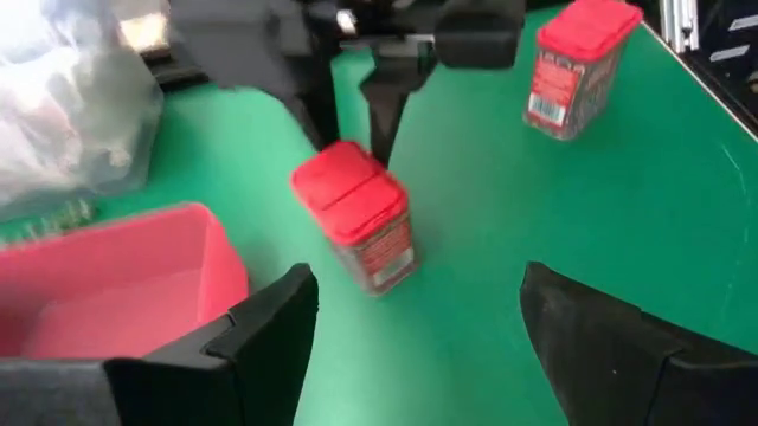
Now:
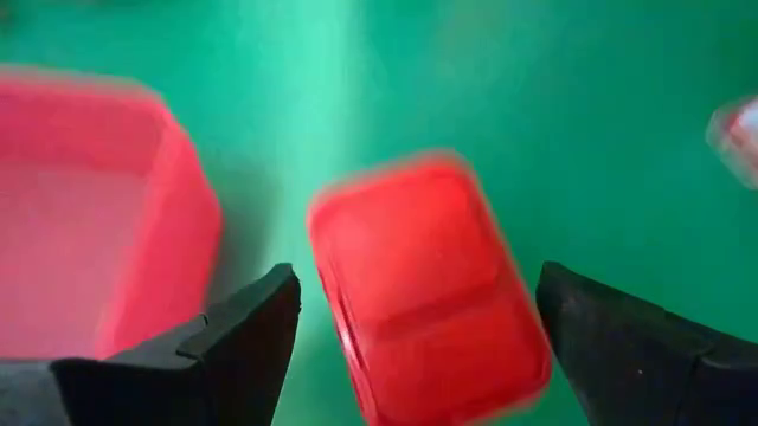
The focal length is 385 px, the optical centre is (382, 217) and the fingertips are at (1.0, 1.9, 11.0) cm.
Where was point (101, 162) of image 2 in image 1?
[171, 270]
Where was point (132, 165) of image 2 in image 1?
[189, 261]
